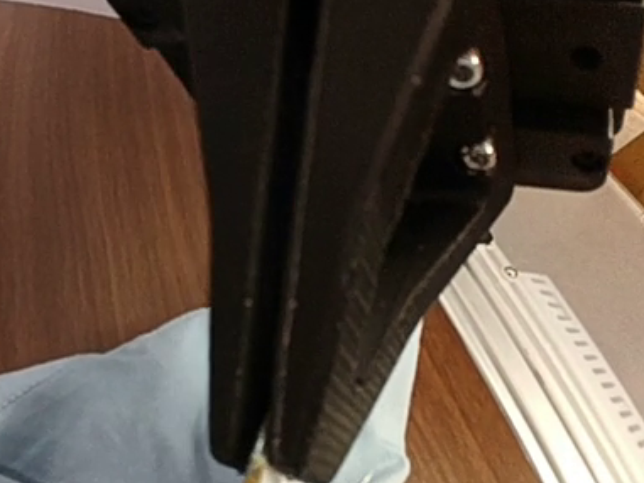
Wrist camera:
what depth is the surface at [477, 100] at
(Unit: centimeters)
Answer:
~8.8 cm
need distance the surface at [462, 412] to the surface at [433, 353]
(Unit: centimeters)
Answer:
~3.4 cm
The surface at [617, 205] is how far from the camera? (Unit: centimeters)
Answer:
~66.9 cm
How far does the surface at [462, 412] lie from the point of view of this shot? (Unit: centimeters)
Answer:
~25.1 cm
